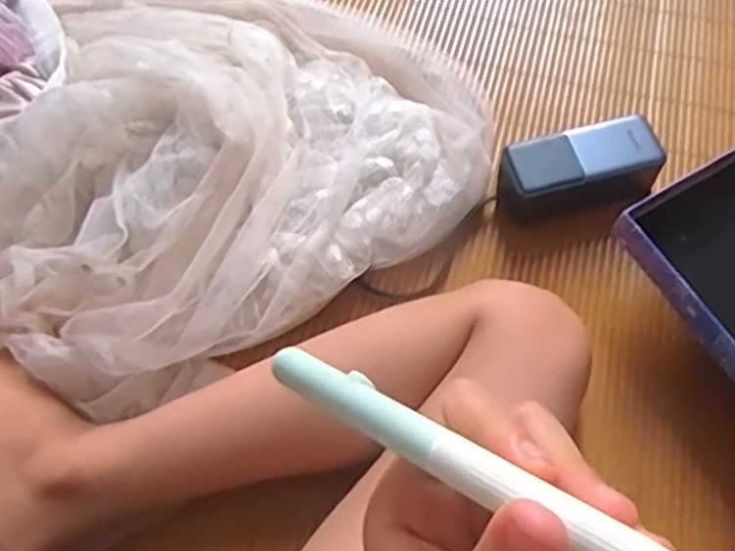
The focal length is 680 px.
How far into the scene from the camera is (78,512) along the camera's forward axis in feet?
1.492

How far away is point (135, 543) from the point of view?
18.93 inches

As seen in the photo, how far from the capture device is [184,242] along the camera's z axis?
0.519m

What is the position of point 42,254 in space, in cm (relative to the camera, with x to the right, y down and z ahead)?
(-22.4, -1.7, 51.4)

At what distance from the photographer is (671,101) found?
1.995 feet

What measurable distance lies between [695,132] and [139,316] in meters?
0.493

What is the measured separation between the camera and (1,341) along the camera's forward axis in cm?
50.3

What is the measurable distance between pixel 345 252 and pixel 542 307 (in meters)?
0.152

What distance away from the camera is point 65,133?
55.0cm

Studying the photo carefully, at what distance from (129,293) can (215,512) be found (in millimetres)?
163

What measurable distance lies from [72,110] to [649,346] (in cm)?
47.6

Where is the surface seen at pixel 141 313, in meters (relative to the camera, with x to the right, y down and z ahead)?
(-0.148, 0.023, 0.487)

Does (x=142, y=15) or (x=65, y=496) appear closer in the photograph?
(x=65, y=496)

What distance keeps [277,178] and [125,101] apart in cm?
13.5

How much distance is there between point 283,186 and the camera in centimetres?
53.8

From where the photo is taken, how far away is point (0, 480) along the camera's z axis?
460mm

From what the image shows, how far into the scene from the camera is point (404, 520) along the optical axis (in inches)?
6.98

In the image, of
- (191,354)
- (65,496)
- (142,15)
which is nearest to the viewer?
(65,496)

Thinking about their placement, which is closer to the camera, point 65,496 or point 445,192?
point 65,496

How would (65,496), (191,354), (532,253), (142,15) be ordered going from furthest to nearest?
1. (142,15)
2. (532,253)
3. (191,354)
4. (65,496)

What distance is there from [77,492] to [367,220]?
0.835ft

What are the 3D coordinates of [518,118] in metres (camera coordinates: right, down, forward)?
(0.141, -0.147, 0.611)
